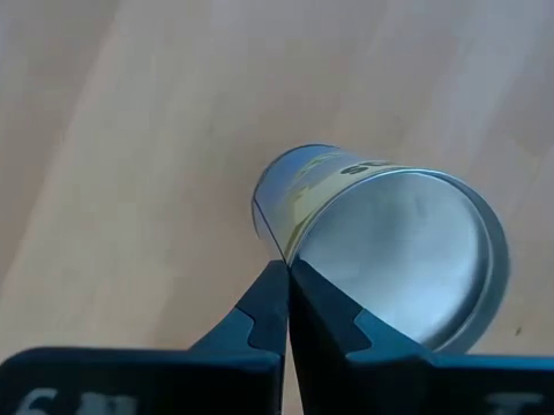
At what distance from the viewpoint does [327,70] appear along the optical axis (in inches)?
9.05

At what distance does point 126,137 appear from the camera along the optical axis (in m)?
0.216

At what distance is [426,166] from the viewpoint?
0.813ft

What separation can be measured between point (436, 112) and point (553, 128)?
3.25 inches

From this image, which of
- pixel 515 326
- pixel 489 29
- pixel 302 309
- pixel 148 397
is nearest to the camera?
pixel 148 397

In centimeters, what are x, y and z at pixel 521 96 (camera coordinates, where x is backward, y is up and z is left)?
(-25.2, 7.2, -15.7)

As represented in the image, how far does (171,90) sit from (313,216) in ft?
0.478

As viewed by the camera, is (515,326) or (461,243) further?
(515,326)

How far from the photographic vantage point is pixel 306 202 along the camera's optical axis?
0.124 meters

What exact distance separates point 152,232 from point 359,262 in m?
0.140

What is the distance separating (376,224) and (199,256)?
0.133 meters

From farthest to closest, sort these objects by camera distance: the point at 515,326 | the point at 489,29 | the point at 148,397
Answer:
the point at 515,326
the point at 489,29
the point at 148,397

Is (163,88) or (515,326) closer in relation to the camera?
(163,88)

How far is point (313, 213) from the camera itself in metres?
0.114

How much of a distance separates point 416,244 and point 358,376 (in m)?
0.088

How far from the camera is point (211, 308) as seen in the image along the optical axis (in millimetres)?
237

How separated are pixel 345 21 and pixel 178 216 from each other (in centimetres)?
15.5

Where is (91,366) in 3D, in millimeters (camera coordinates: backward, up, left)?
(-34, -15, 18)

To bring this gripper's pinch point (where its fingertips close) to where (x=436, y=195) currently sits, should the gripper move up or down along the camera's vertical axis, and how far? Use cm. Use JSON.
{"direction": "up", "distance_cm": 2.4}

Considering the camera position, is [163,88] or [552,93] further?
[552,93]

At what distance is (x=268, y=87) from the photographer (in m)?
0.225

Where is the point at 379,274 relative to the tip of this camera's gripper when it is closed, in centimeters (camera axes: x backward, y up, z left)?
(-2.4, -0.3, -3.4)

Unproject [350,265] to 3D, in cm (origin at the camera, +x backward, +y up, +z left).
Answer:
(-13.2, -2.0, -2.5)

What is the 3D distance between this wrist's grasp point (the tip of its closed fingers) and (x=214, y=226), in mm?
128

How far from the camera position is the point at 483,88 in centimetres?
24.7

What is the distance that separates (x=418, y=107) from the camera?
9.53 inches

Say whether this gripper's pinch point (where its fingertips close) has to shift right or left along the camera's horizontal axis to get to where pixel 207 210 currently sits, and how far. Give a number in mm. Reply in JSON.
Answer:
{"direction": "left", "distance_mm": 45}
